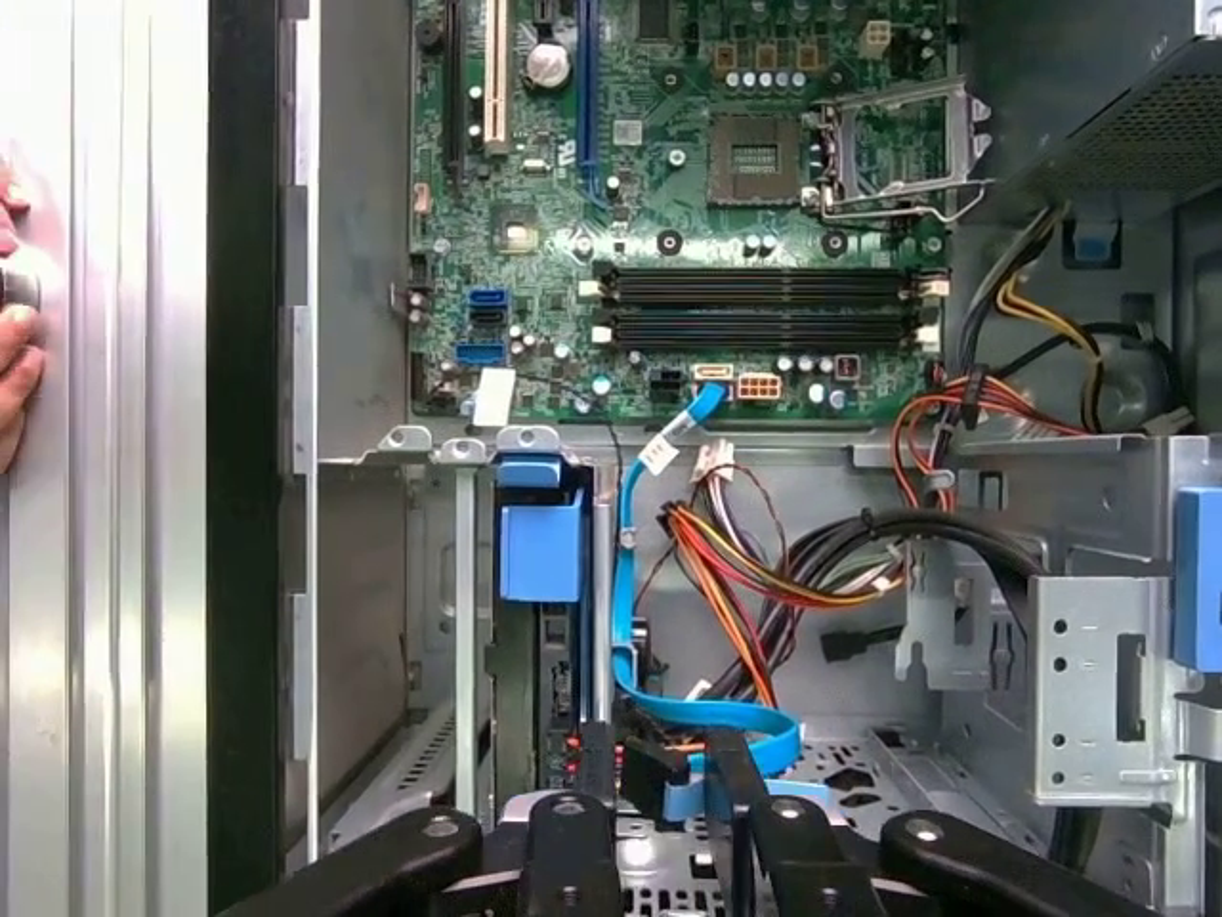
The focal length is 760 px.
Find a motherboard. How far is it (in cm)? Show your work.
Location: (659, 205)
Endpoints: (408, 206), (941, 213)
Size in the image = sqrt((941 - 408)^2 + (213 - 206)^2) = 533 px
Real size: about 24.0 cm
Depth = focal length * real size / size in the image = 760 * 24.0 / 533 = 34.2 cm
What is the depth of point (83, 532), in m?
0.38
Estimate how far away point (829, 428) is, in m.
0.35
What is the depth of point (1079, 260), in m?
0.35
